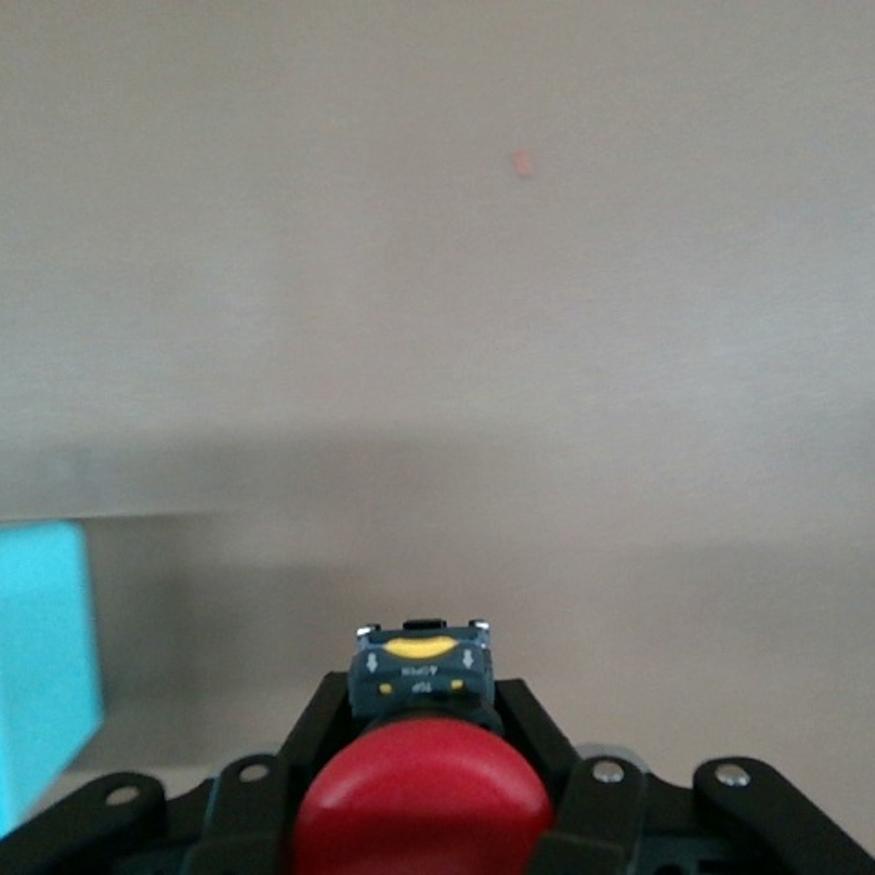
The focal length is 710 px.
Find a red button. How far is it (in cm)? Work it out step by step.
Location: (429, 797)
Edges: (307, 796), (545, 796)
Size in the image = 545 − 307 = 238 px
True size ≈ 3.6 cm
Distance from the camera = focal length × true size / size in the image = 710 × 3.6 / 238 = 10.7 cm
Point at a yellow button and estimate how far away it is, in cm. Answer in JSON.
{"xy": [409, 648], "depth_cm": 13.9}
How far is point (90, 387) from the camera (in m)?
0.295
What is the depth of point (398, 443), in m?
0.296
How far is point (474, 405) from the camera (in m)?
0.295
